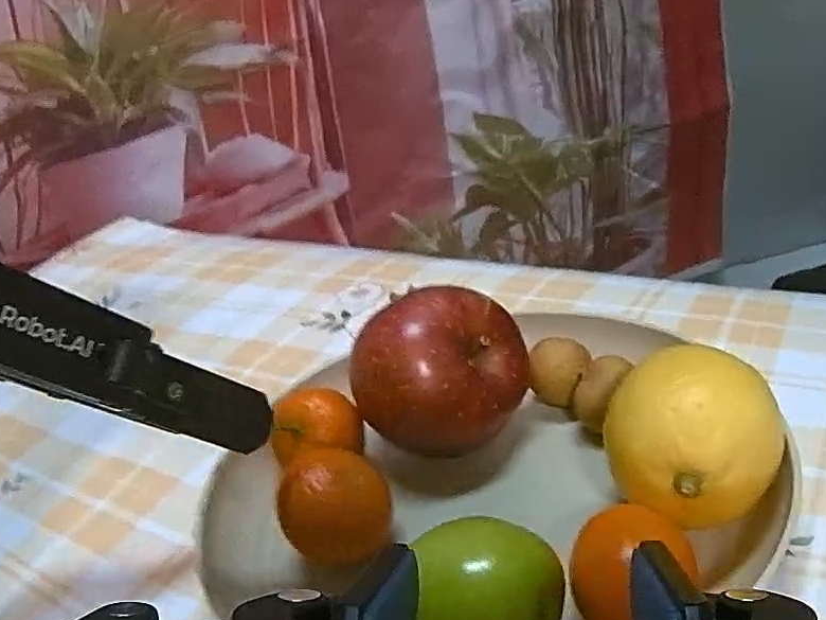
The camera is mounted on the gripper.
the green apple @ (492, 587) or the red apple @ (440, 367) in front - the green apple
camera proximity the yellow lemon @ (693, 435) vs the beige plate @ (545, 477) - the yellow lemon
the yellow lemon @ (693, 435) real width - 5.4 cm
the red apple @ (440, 367) measured width - 6.0 cm
